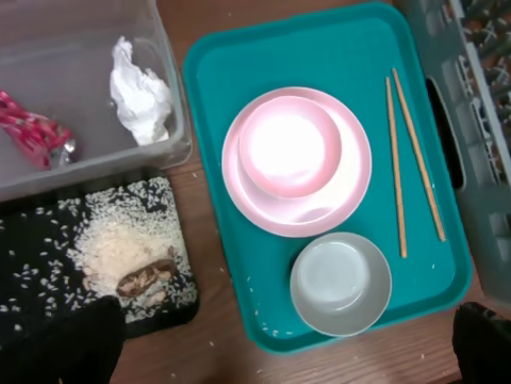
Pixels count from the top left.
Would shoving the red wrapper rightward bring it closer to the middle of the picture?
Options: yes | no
yes
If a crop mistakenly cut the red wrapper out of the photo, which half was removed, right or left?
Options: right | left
left
